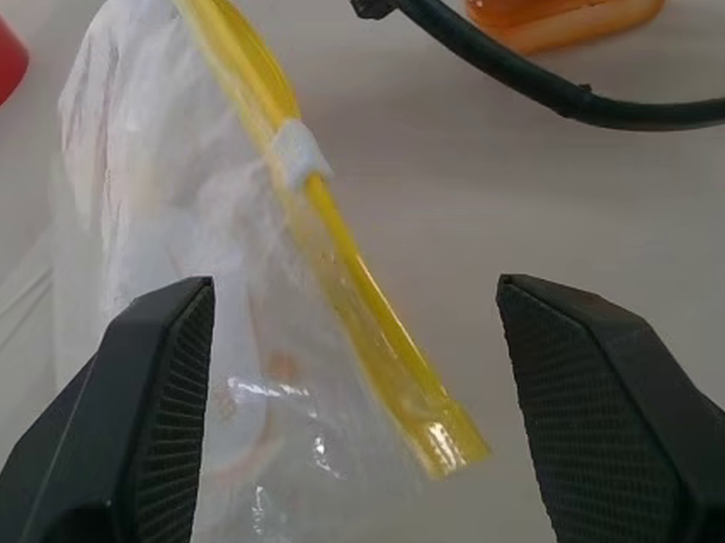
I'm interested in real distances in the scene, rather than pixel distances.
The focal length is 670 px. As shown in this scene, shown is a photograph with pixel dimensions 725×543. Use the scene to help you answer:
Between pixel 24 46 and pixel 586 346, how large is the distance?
1.569ft

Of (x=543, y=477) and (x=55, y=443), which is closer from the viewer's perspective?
(x=55, y=443)

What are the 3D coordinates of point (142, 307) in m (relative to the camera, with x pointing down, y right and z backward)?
(0.005, -0.028, -0.084)

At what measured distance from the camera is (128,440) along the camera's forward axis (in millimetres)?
62

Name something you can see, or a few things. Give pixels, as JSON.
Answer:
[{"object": "yellow strip", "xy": [366, 310]}]

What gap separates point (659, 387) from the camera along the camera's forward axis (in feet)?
0.233

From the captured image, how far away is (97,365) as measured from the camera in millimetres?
71

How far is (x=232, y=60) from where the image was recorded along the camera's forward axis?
0.145m

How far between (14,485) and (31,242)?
0.264 m

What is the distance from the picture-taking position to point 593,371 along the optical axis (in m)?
0.077

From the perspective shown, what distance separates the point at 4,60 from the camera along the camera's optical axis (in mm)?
400

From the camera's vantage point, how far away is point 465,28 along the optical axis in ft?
0.412

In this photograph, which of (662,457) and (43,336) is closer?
(662,457)

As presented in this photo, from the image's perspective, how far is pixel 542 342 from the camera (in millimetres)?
92

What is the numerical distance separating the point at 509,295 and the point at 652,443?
4.0 centimetres

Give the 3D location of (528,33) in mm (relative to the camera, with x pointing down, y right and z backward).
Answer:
(-90, 62, -255)

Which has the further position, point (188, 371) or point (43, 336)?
point (43, 336)
